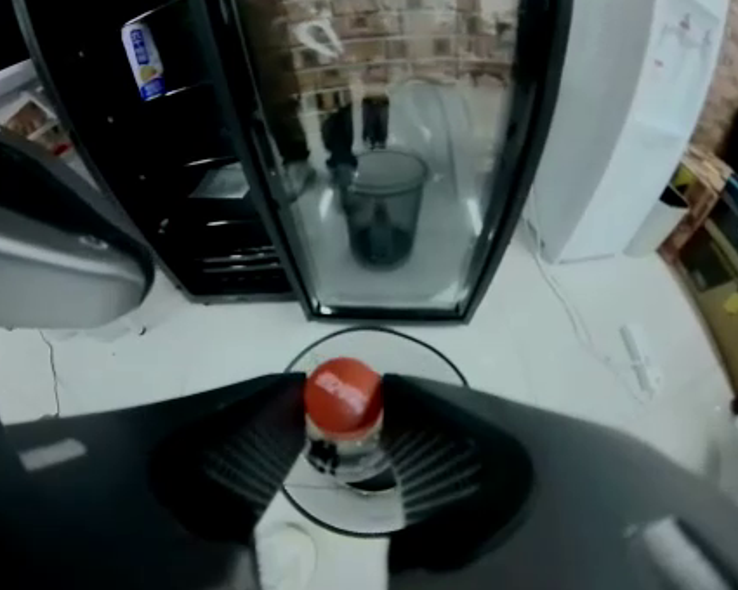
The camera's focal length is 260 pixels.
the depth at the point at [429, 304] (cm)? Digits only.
57.3
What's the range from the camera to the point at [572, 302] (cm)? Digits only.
61.1
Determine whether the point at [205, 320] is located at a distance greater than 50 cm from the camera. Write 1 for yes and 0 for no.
1
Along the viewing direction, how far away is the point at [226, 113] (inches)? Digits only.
8.8
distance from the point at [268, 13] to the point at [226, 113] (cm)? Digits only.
12.0
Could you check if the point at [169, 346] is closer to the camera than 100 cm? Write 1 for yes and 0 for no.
1
